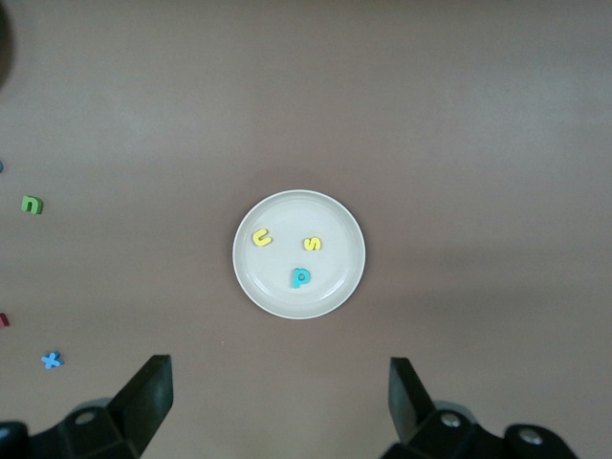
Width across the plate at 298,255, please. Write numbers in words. Twenty centimetres
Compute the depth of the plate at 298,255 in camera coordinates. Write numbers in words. Fifty-seven centimetres
